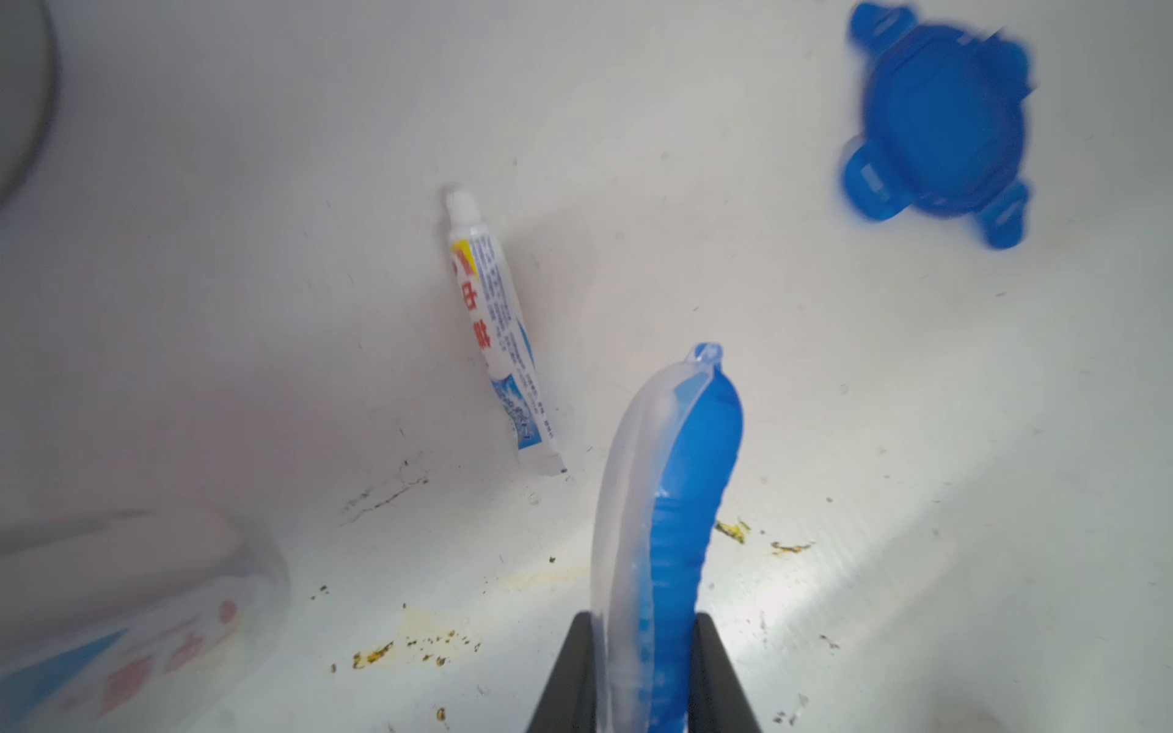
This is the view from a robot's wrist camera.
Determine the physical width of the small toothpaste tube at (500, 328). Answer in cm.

Around 1.9 cm, I'd say.

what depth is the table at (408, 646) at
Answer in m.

It's roughly 0.153 m from the lens.

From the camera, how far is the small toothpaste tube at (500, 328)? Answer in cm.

Estimated at 16.0 cm.

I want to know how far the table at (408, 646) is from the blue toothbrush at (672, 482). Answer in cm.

Roughly 13.3 cm.

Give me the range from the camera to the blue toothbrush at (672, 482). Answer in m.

Approximately 0.086 m.

